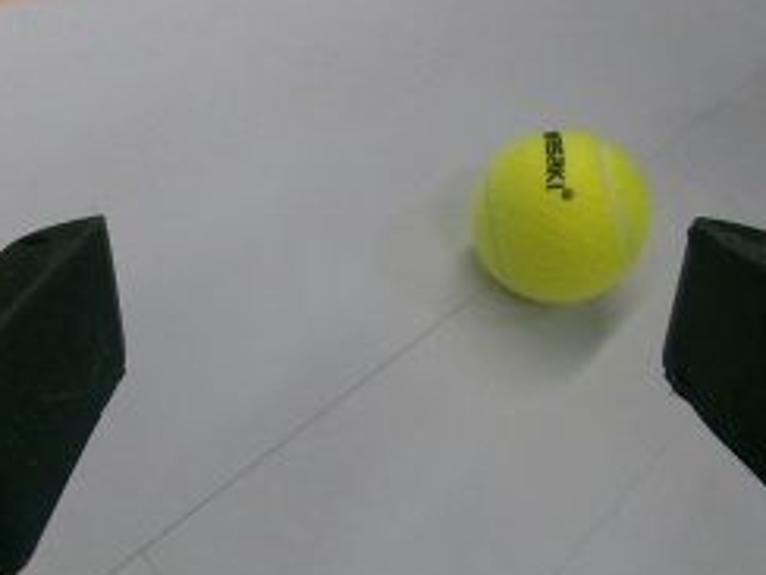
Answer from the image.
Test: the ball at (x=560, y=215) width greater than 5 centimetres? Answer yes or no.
Yes
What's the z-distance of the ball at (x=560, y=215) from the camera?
23.6 centimetres
